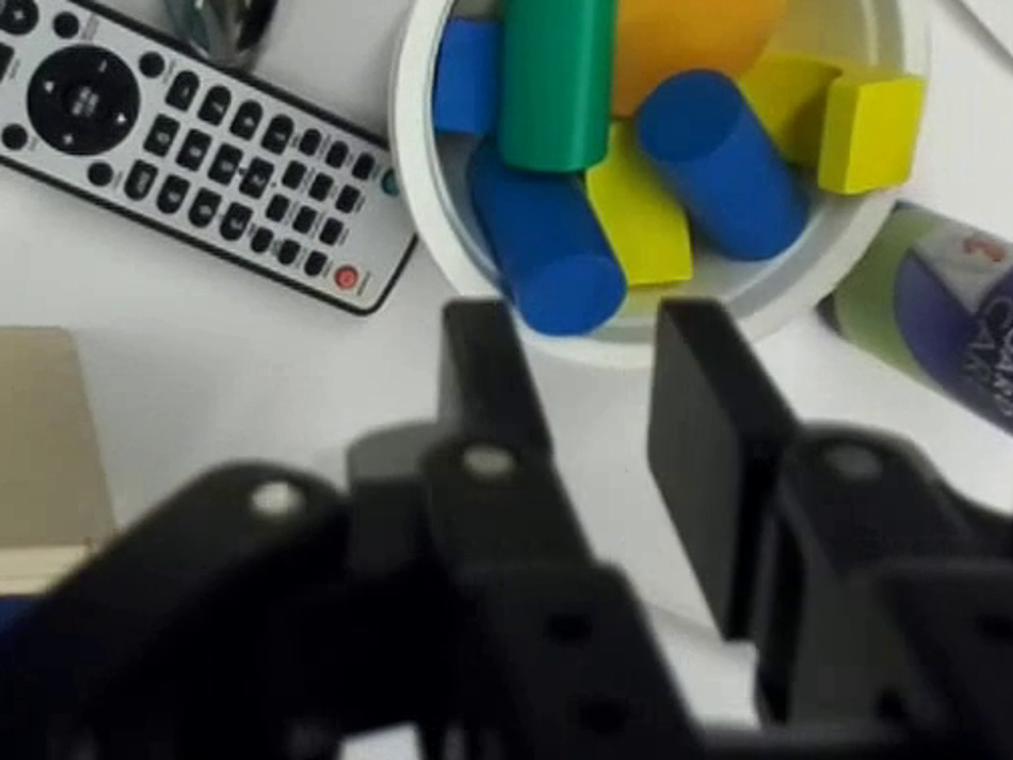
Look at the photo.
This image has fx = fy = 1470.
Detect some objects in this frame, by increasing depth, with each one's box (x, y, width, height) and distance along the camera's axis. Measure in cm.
- yellow block: [816, 70, 109, 125], 39.2 cm
- yellow block: [738, 52, 114, 115], 41.6 cm
- yellow block: [583, 123, 110, 165], 41.7 cm

